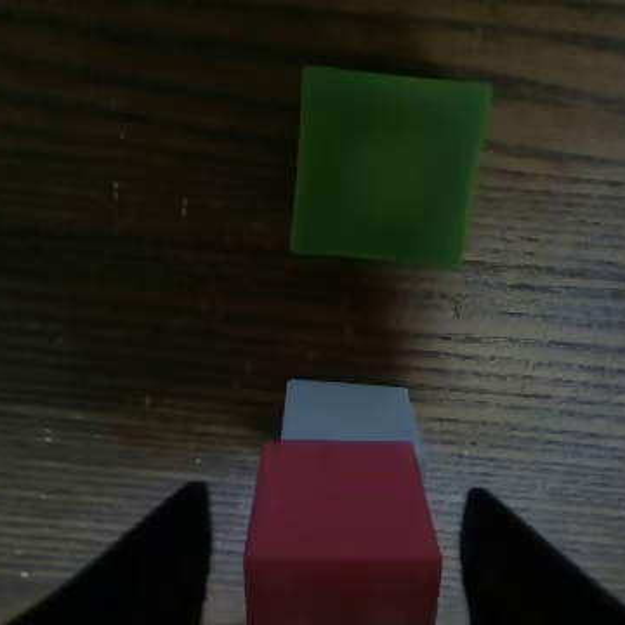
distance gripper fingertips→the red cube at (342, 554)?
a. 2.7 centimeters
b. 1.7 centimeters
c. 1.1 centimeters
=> a
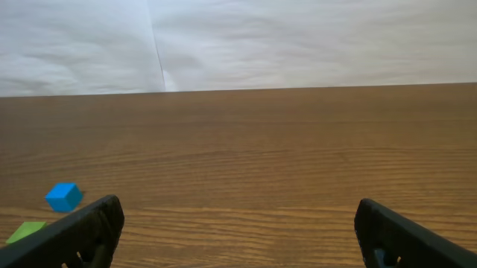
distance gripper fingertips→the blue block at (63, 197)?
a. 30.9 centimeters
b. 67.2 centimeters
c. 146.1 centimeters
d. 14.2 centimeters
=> a
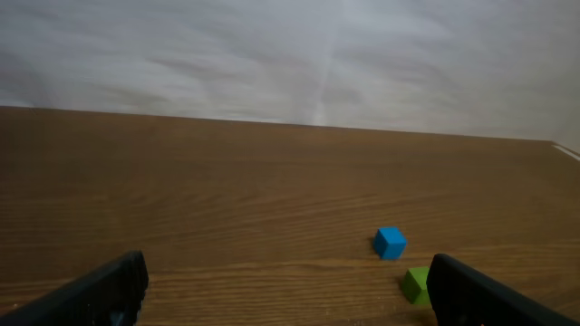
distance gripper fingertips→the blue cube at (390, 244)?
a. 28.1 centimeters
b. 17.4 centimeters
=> a
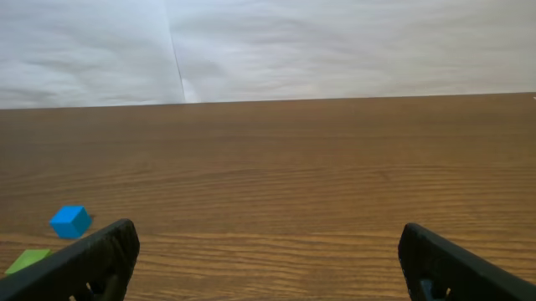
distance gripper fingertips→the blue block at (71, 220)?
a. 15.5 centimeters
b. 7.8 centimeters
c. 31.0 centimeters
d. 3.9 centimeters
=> c
